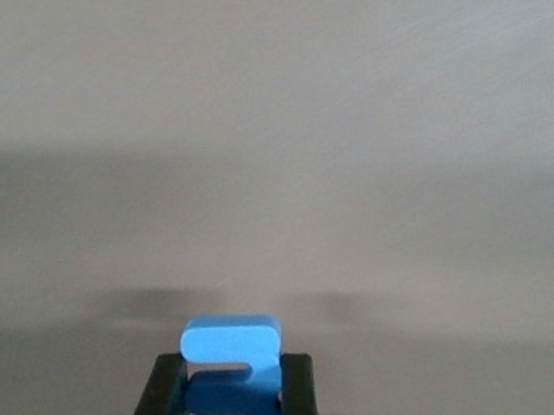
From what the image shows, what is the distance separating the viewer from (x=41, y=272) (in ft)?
0.69

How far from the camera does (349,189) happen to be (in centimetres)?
20.7

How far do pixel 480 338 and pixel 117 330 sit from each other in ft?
0.40

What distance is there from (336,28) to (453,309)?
3.98 inches

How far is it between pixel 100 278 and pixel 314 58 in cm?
10.1

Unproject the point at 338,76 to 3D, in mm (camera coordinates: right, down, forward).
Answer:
(20, -43, 202)

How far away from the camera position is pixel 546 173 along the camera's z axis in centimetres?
20.7

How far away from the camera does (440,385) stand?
21.6cm

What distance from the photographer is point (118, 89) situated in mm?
202

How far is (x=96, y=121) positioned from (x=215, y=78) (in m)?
0.04

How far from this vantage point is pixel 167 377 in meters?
0.15

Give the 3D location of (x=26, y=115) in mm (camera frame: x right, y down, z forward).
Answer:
(-82, -30, 203)

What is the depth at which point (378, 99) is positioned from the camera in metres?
0.20

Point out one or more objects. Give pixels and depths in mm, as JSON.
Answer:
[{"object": "small blue letter", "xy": [231, 402], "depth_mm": 154}]

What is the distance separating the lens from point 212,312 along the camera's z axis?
0.21 metres
